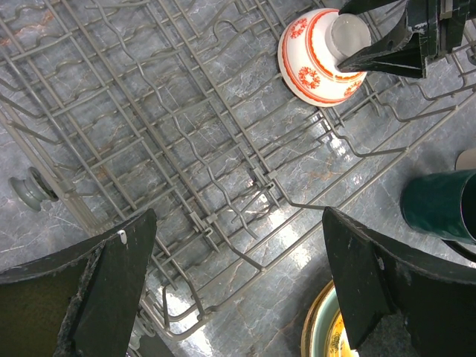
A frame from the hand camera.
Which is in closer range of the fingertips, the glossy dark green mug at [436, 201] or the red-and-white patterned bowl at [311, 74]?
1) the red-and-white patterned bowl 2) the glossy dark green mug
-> 1
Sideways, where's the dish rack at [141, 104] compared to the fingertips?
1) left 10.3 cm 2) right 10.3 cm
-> 1
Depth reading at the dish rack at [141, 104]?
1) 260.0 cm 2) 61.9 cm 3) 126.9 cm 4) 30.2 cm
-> 4
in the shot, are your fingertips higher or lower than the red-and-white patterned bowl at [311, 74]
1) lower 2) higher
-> 1
